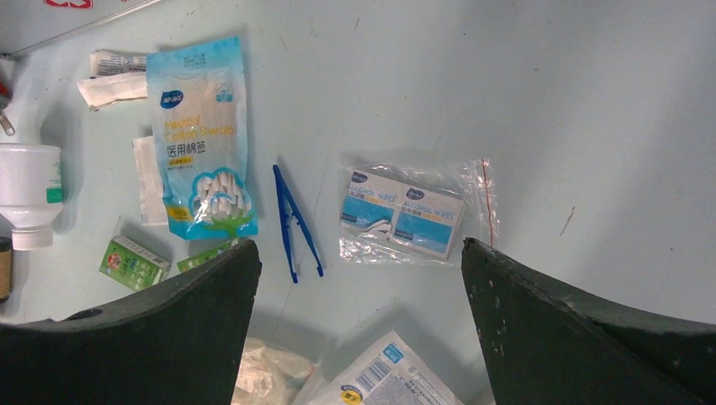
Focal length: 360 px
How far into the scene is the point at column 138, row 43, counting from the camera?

Maybe 34.5 centimetres.

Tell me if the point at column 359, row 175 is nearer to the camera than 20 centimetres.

No.

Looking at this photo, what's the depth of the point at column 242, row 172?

About 32.6 centimetres from the camera.

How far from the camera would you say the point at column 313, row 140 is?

That's 32.3 centimetres.

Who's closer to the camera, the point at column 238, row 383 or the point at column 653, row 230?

Closer: the point at column 653, row 230

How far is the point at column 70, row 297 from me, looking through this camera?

37.4 centimetres from the camera.

